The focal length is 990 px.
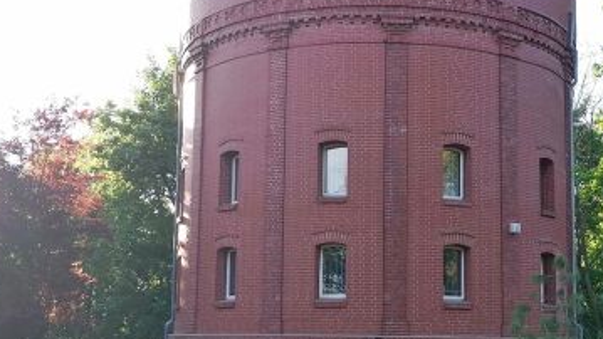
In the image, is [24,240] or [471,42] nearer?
[471,42]

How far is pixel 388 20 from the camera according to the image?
2027 cm

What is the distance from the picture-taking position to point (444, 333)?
63.7ft

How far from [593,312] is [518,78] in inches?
361

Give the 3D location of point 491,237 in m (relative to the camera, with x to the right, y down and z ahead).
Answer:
(3.90, 1.40, 20.18)

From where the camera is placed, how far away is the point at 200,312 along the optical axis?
71.6 ft

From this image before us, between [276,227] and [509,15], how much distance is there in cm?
678

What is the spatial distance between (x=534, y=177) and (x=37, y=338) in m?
18.3

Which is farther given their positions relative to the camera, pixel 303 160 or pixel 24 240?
pixel 24 240

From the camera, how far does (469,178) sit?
20227mm

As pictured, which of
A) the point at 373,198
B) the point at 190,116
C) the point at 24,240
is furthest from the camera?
the point at 24,240

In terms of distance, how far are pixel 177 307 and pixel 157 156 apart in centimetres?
989

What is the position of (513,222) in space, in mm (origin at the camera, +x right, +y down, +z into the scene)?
(4398, 1099, 20376)

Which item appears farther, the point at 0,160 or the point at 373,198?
the point at 0,160

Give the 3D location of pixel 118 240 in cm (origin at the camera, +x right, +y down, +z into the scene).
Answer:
(-571, 223, 3142)

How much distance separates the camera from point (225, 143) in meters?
21.7

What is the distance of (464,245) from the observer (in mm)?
19939

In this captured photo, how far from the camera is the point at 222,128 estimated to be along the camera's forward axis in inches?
865

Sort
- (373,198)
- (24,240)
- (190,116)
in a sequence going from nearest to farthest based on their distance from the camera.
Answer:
(373,198), (190,116), (24,240)

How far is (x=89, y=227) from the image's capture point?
32.2 m

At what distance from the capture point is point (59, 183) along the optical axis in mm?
32908

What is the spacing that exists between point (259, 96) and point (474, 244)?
5.49m

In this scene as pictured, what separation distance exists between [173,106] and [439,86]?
572 inches
